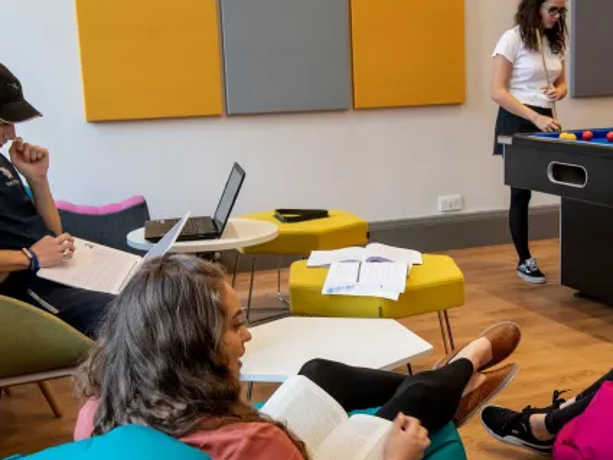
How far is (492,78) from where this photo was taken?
519 centimetres

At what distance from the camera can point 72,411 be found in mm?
3291

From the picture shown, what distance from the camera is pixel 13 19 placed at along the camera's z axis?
4.63 meters

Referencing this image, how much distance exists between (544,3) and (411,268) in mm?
2067

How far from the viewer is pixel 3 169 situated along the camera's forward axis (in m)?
2.87

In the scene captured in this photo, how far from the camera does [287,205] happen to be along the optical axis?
5287 millimetres

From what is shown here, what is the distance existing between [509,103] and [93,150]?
2259 millimetres

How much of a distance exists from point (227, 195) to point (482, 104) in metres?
2.34

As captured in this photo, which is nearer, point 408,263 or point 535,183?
point 408,263

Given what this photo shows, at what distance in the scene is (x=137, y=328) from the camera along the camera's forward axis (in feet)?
4.83

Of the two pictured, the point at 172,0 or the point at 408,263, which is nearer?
the point at 408,263

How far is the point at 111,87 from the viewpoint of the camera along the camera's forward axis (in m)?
4.80

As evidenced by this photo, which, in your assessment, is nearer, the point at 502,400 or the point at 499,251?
the point at 502,400

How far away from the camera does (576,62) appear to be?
5.70m

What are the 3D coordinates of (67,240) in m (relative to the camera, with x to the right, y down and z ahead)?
(-0.73, 0.03, 2.74)

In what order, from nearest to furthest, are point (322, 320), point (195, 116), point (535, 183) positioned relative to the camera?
point (322, 320)
point (535, 183)
point (195, 116)

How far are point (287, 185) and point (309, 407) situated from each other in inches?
130

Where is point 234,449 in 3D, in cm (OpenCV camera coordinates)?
(-12, 35, 142)

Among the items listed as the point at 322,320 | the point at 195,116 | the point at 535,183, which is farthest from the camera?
the point at 195,116

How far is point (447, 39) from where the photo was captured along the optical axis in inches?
214

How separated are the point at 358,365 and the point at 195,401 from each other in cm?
107

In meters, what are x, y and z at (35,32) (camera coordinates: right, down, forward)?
(-1.41, -1.02, 4.67)

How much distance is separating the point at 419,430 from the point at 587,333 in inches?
83.9
